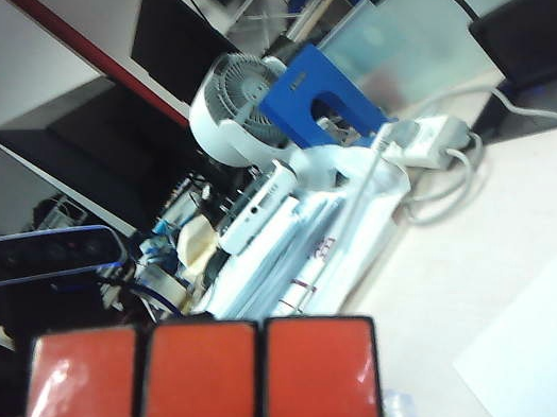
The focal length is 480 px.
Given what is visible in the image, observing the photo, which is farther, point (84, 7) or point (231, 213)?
point (84, 7)

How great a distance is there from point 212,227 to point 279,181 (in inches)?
18.25

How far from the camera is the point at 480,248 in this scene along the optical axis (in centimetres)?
44.3

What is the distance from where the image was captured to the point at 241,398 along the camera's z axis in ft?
0.245

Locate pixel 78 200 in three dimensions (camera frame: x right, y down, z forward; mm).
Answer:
(-1256, -53, 3017)

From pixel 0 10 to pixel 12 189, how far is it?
1.083 meters

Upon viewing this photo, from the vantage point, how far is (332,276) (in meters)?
0.588

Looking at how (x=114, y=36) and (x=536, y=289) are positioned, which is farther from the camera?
(x=114, y=36)

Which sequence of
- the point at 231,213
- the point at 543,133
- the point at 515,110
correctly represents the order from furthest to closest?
the point at 231,213 > the point at 515,110 > the point at 543,133

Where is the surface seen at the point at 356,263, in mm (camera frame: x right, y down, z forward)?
(92, 65, 567)

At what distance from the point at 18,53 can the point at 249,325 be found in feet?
11.179

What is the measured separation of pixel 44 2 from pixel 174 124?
238.5 cm

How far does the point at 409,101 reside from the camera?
2.688 feet

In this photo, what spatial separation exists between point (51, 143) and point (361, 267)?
742 millimetres

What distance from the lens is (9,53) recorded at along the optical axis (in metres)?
2.928

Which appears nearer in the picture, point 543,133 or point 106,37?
point 543,133

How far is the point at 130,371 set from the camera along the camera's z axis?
78 mm

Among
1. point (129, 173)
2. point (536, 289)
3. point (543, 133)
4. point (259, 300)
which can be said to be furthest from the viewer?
point (129, 173)

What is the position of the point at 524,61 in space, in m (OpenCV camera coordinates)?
(0.276, -0.165, 0.557)

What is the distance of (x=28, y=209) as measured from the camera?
3.065m

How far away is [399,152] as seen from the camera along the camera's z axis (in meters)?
0.625

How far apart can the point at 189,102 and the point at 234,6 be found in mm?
2209

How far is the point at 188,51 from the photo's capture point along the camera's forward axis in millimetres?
1507
